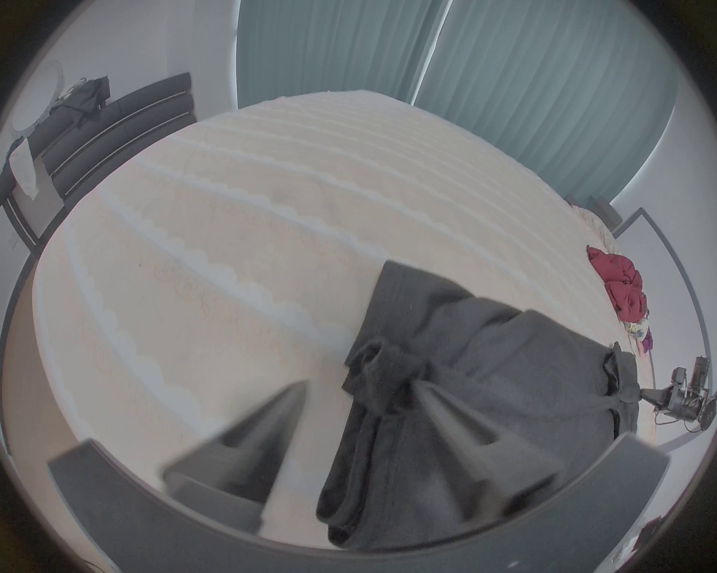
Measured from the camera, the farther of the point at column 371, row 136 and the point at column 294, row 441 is the point at column 371, row 136.
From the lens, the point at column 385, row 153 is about 10.9 inches away.
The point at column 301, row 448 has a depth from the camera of 3.1 inches.
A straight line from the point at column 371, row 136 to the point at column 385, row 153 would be 3.1 inches long.
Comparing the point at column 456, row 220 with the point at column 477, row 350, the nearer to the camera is the point at column 477, row 350.
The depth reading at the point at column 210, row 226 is 5.3 inches.
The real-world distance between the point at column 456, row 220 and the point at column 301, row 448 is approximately 10.2 inches.
